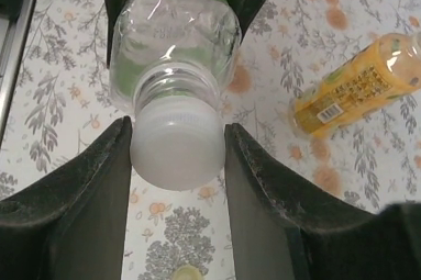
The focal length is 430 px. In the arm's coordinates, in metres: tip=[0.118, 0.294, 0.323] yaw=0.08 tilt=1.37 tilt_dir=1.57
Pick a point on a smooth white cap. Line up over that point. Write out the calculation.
Smooth white cap: pixel (176, 152)
Where the gripper would land: (178, 131)
Offset right in the image ~ -0.003 m
Offset up in the image ~ -0.010 m
Image right, in the arm's axes = (cos(yaw), sin(yaw)) = (cos(0.08), sin(0.08)) = (0.997, 0.080)
Image up, in the arm's axes = (-sin(yaw), cos(yaw)) = (-0.080, 0.997)
Move = offset right * image right + offset up * image up = -0.003 * (0.997, 0.080) + (-0.010) * (-0.080, 0.997) = (-0.002, -0.010) m
Target = tip + move = (0.118, 0.294) + (-0.002, -0.010) = (0.116, 0.284) m
Distance to move = sqrt((-0.002)**2 + (-0.010)**2) = 0.010 m
Lined up to begin with (within 0.02 m)? 0.010 < 0.02, so yes
